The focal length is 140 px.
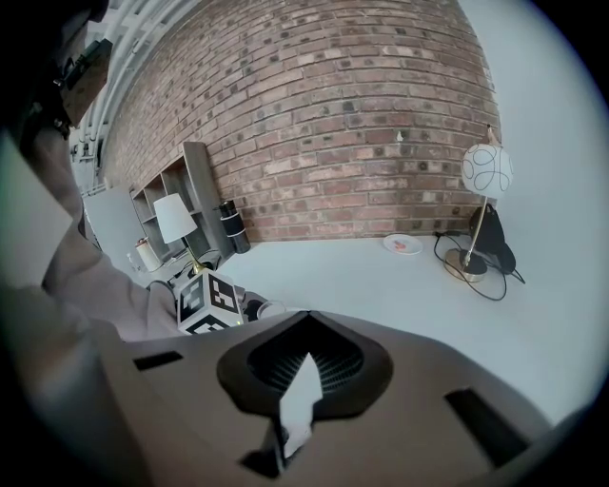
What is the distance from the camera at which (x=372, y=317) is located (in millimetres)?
294

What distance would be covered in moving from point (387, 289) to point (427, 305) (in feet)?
0.362

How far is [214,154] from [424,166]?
90.3 cm

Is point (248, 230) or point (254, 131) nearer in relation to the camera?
point (254, 131)

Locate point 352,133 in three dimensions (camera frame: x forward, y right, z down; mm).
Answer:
(421, 150, -382)

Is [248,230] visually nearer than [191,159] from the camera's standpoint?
No

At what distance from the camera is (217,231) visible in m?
0.636

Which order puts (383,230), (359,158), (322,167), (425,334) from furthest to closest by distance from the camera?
(383,230)
(322,167)
(359,158)
(425,334)

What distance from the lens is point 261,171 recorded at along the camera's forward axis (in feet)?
1.840

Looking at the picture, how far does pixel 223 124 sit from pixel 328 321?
80.5 cm

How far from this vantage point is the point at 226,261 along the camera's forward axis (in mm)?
631

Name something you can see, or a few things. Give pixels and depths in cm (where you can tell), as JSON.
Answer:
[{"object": "brick wall", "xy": [332, 125], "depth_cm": 42.0}, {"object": "small plate", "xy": [404, 244], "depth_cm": 49.1}, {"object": "globe lamp", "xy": [485, 171]}]

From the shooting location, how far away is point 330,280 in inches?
16.92

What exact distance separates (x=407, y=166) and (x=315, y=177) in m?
0.349

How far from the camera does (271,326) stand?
8.1 cm

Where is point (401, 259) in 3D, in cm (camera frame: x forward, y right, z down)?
(44.0, 31.0, 5.4)

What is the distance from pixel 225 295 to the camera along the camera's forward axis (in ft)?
0.568

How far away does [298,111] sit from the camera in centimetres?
41.6
